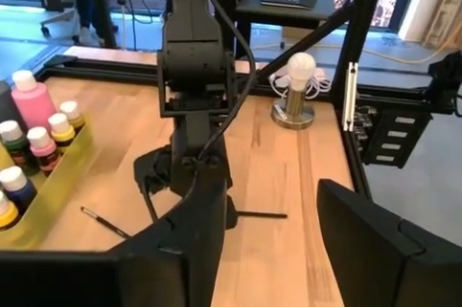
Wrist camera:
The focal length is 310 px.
> In this photo, is the yellow tray seen at column 23, row 236 on the left or the right side of the gripper?
A) left
B) right
A
> robot gripper, reach the yellow tray seen at column 23, row 236: which vertical image direction?
A) up
B) down
B
